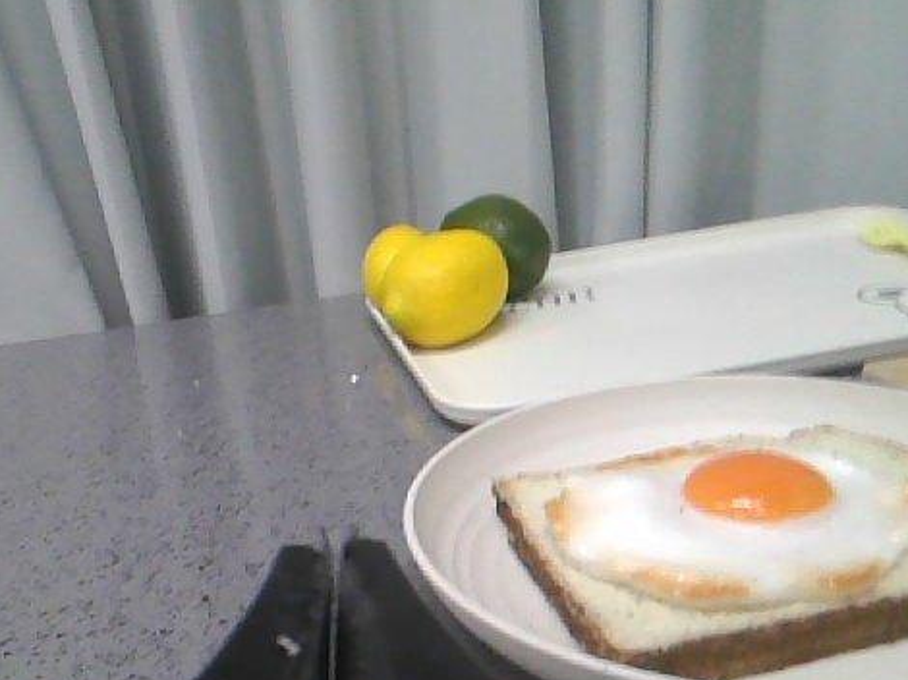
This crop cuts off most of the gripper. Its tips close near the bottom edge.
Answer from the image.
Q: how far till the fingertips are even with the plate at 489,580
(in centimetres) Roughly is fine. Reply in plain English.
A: Approximately 17 cm.
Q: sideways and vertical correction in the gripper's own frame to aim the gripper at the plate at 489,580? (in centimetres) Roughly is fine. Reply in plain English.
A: Move 6 cm to the right and 9 cm down.
